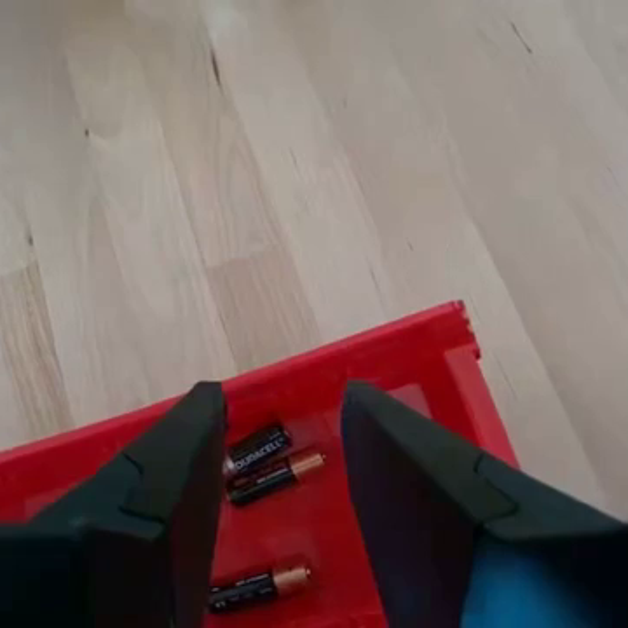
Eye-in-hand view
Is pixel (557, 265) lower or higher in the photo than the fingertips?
higher
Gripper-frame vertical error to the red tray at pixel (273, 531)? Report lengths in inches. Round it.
down: 5
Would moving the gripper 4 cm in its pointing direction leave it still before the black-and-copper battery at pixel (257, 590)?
yep
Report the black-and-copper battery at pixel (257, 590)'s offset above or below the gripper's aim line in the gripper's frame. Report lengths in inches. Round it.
down: 6
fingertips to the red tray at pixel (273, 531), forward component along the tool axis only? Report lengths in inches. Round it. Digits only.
5
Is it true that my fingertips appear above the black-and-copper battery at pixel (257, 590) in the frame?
yep
